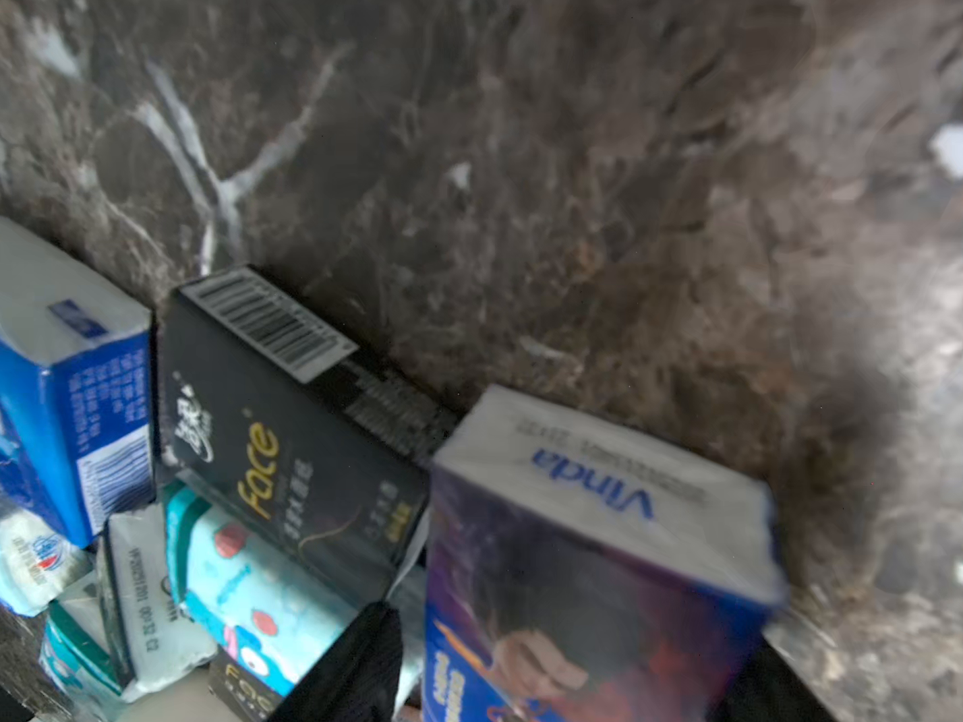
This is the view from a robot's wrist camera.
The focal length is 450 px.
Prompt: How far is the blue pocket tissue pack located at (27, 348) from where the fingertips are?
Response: The blue pocket tissue pack located at (27, 348) is located 13.0 cm from the end effector's fingertips.

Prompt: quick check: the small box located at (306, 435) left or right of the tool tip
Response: To line up with the small box located at (306, 435), the gripper must shift left.

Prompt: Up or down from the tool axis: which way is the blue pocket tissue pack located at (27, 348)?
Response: For pointing at the blue pocket tissue pack located at (27, 348), the required vertical shift in gripper coordinates is up.

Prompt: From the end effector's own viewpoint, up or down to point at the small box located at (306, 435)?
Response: The gripper, to aim squarely at the small box located at (306, 435), must move in the image up.

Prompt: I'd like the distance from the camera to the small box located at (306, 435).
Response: From the viewpoint of this photo, the small box located at (306, 435) is 8.7 cm away.

